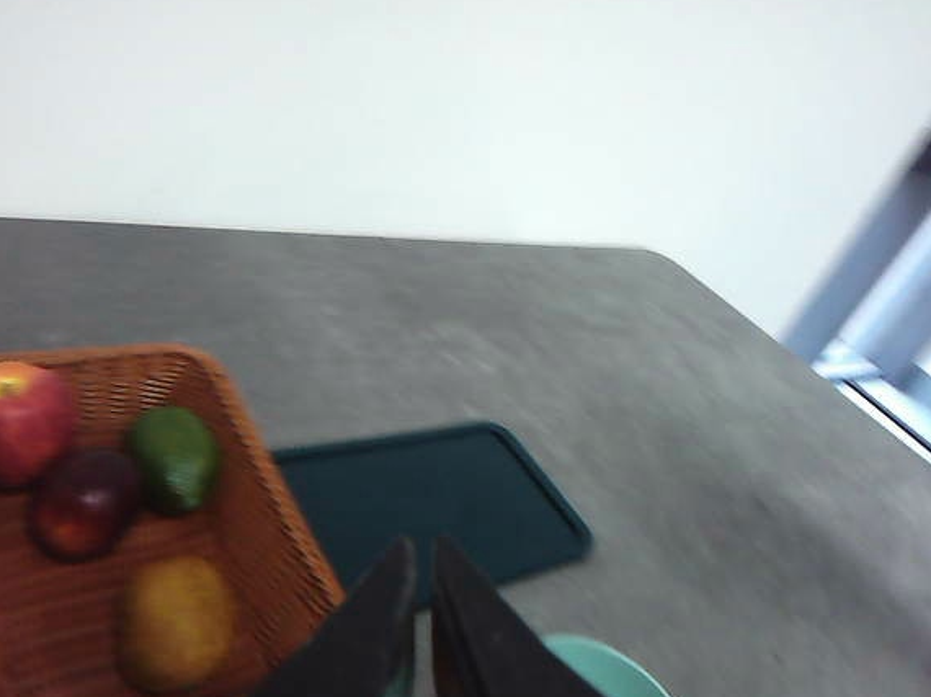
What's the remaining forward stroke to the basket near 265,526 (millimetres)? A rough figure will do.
293
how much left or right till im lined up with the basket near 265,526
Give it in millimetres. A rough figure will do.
left 99
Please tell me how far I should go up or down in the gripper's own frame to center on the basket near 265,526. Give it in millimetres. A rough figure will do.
down 174
